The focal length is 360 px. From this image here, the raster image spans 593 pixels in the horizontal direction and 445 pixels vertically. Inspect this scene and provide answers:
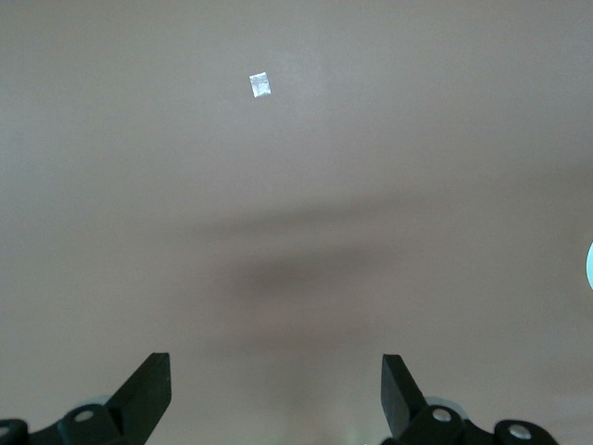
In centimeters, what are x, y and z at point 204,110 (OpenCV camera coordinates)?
(-13.4, -16.3, 50.4)

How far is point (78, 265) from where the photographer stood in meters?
0.558

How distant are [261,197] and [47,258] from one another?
34.9 centimetres

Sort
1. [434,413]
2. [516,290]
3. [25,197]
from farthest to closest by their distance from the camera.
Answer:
[516,290] > [25,197] > [434,413]

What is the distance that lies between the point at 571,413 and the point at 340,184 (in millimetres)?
589

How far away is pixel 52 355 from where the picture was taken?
595mm

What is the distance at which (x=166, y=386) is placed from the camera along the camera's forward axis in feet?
0.485

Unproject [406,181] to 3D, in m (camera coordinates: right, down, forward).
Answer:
(0.158, -0.067, 0.532)

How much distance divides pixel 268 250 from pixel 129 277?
0.736 ft

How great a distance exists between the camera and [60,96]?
0.496 meters

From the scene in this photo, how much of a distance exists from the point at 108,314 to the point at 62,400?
0.192 m

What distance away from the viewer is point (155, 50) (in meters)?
0.483

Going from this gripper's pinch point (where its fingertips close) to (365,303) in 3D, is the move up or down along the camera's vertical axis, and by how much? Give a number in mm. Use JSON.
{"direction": "down", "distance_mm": 62}

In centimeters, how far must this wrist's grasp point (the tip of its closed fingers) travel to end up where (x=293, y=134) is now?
39.9

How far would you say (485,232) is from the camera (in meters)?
0.552

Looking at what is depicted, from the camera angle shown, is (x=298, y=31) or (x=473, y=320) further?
(x=473, y=320)

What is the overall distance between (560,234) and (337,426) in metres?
0.492

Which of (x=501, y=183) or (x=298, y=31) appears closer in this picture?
(x=298, y=31)

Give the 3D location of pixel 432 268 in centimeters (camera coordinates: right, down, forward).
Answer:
(21.0, 6.6, 56.5)

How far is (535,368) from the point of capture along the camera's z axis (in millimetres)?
614

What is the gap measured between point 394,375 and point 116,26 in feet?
1.796

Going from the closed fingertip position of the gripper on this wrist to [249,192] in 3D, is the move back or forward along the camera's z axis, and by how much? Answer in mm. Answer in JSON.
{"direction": "forward", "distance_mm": 369}

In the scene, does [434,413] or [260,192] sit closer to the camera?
[434,413]

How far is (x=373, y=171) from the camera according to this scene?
528 mm

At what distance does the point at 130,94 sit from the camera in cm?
49.7

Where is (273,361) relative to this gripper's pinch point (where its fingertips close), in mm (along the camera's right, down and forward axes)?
(-33, 164, 437)

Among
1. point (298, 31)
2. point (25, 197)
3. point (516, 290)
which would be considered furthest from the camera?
point (516, 290)
